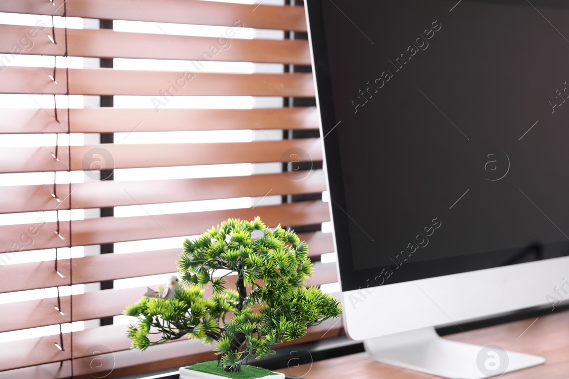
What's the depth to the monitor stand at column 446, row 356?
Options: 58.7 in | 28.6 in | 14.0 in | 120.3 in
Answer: 58.7 in
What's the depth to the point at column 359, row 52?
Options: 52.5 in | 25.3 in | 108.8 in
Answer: 52.5 in
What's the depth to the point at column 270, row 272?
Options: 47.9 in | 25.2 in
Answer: 47.9 in
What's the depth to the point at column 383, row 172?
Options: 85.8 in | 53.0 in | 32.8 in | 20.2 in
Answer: 53.0 in
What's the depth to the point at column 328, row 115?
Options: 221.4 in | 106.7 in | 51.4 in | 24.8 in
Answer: 51.4 in
